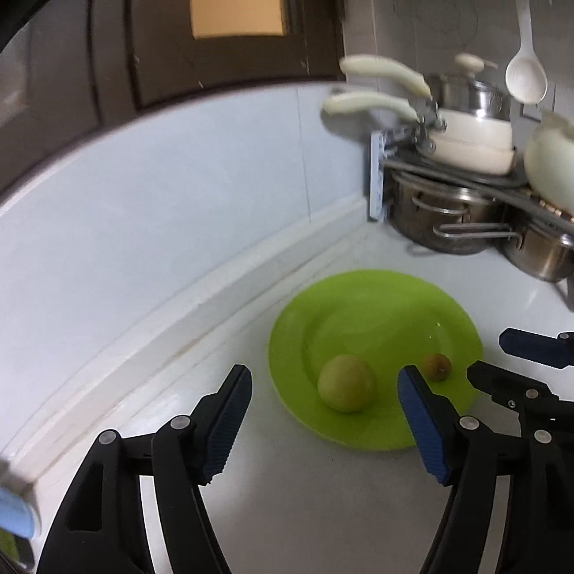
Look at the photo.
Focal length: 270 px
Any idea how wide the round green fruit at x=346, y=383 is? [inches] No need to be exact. 2in
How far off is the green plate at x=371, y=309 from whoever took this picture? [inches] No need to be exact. 12in
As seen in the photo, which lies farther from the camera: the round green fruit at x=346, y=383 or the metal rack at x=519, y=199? the metal rack
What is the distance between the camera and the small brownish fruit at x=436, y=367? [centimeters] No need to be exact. 23cm
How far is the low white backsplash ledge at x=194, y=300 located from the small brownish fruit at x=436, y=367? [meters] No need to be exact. 0.26m
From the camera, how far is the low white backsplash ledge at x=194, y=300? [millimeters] 285mm
